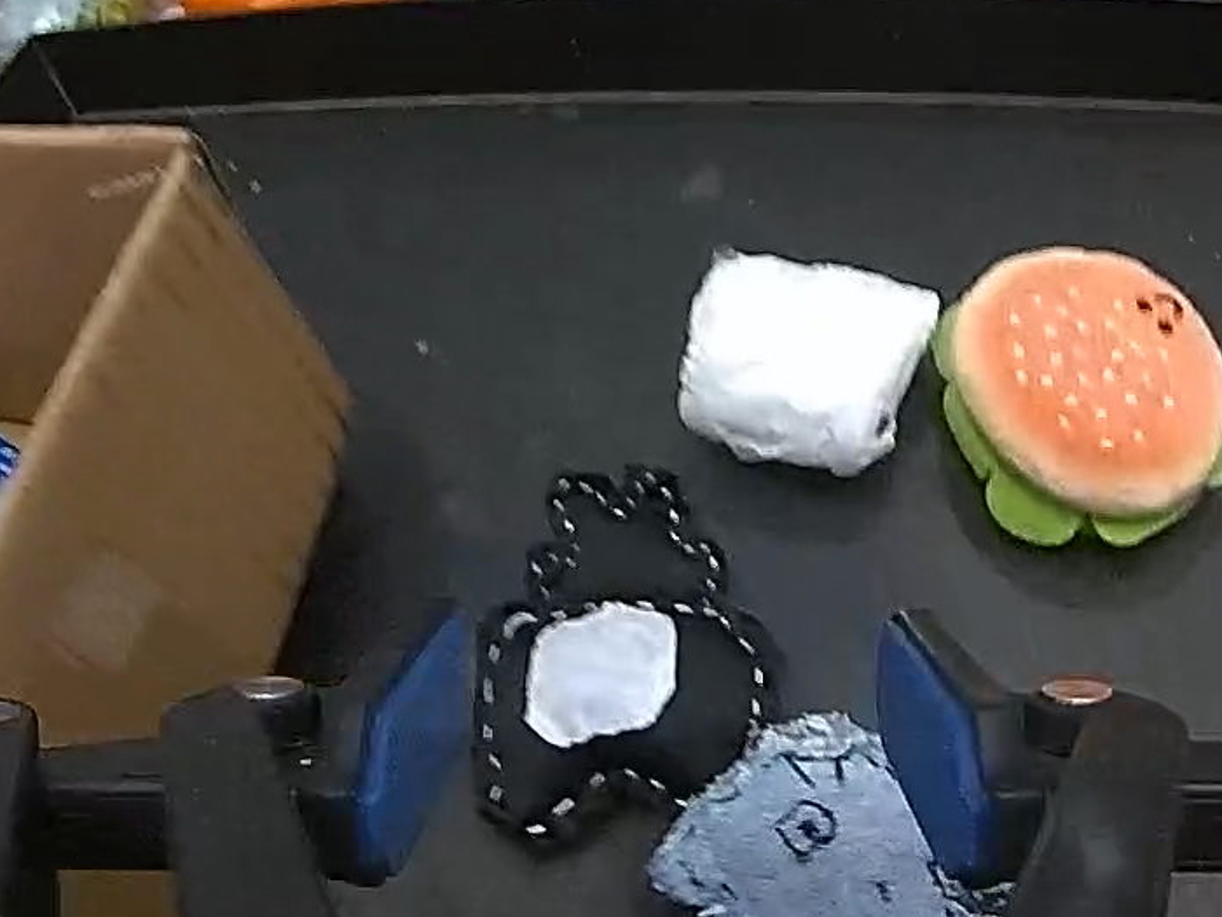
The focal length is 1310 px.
depth of the box: 19.1 cm
pixel of the white wrapped wad: 805,355
